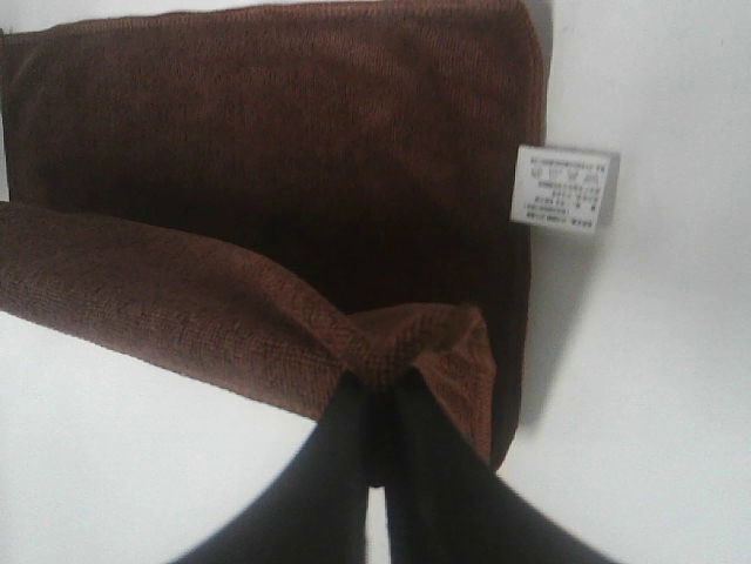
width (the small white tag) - 33 millimetres
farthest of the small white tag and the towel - the towel
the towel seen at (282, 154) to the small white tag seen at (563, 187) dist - 117 millimetres
